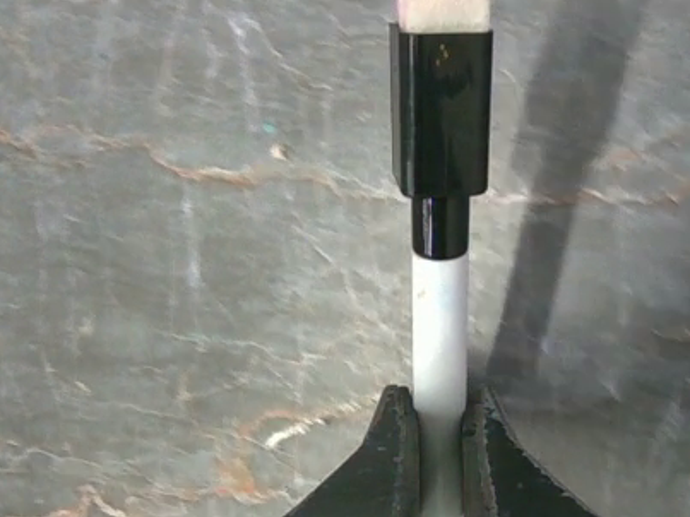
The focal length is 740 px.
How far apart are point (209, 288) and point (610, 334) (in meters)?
0.090

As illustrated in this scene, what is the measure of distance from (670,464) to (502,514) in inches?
2.75

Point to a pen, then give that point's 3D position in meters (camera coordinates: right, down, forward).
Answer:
[440, 305], at (0.015, 0.007, 0.113)

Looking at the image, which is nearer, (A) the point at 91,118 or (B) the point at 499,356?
(B) the point at 499,356

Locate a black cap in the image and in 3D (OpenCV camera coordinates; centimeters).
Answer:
(444, 112), at (1.4, -2.0, 10.1)

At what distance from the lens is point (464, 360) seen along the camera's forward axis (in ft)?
0.390

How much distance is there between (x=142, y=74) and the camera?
0.177 m

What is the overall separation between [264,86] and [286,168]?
18 mm

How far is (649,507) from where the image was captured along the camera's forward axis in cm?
13.4

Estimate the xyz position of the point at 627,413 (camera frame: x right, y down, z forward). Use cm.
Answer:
(5.5, 3.0, 13.5)

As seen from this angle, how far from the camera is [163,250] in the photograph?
17.9 cm

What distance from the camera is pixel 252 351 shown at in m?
0.171

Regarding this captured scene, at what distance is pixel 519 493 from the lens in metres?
0.086

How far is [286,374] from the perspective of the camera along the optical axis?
0.168 metres

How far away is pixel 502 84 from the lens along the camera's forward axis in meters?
0.141

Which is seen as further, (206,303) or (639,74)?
(206,303)

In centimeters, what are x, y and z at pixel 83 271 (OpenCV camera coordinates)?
(-6.2, 0.4, 19.0)
